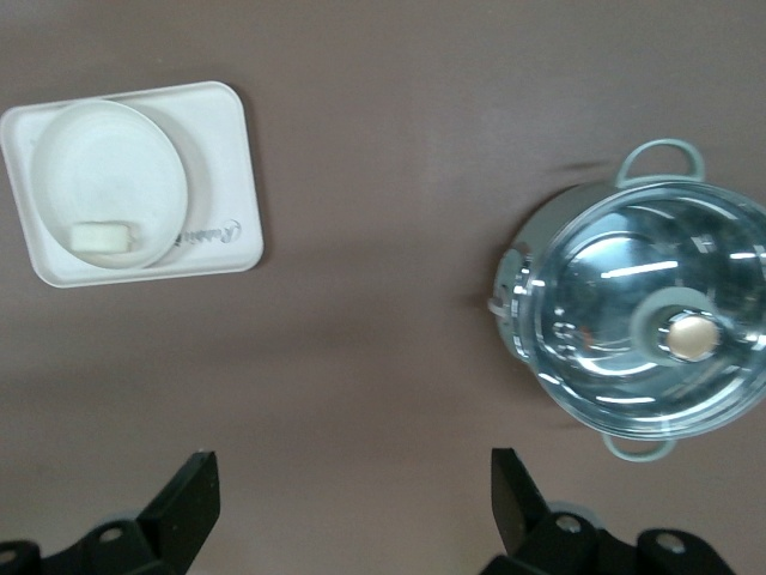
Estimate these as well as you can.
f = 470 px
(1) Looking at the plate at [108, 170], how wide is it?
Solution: 19.8 cm.
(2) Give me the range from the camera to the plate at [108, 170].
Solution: 56.3 cm.
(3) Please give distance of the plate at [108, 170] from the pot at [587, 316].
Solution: 58.6 cm.
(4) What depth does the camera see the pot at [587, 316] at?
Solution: 49.3 cm.
